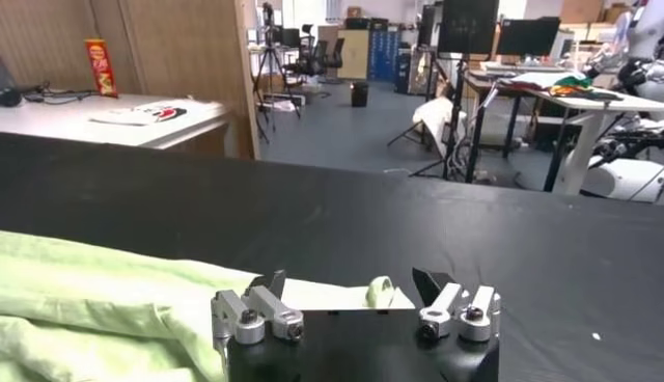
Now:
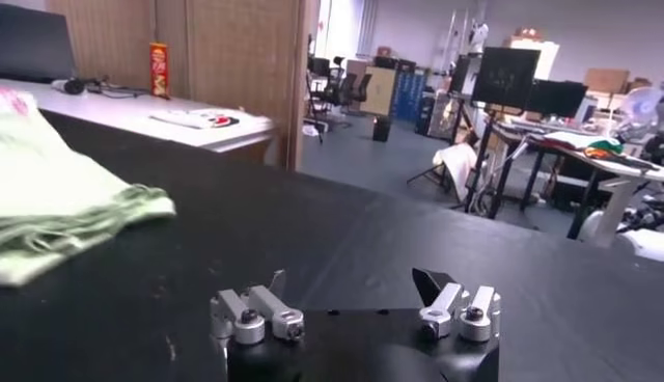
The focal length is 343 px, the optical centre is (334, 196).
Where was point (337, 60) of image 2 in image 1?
[306, 28]
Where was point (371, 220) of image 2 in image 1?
[302, 199]
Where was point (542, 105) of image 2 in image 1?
[514, 46]
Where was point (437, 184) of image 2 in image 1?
[418, 142]
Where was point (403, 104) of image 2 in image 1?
[380, 64]
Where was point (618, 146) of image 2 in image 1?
[585, 80]
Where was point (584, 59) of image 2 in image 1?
out of view
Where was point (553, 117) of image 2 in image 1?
[528, 58]
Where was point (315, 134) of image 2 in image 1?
[292, 109]
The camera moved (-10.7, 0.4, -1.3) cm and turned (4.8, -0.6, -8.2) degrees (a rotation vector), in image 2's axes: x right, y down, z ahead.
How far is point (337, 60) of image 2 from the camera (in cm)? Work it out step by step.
Match in image 1: (306, 28)
Lens distortion: small
Corrected for the turn = (306, 28) rotated by (-4.8, 0.6, 8.2) degrees = (332, 60)
Shift in x = 332 - 337 = -5 px, too small to triangulate
Depth by eye: about 650.9 cm
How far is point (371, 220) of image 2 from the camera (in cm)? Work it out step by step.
Match in image 1: (302, 199)
Lens distortion: small
Corrected for the turn = (302, 199) rotated by (-4.8, 0.6, 8.2) degrees = (303, 223)
Shift in x = 303 - 371 = -68 px
Pixels from centre = 303 - 334 = -31 px
Depth = (focal length * move right - pixels from centre * move ahead) / shift = (343 * (-10.7) - (-31) * (-1.3)) / (-68) = (-3670.1 - 40.3) / (-68) = -3710.4 / (-68) = 54.6 cm
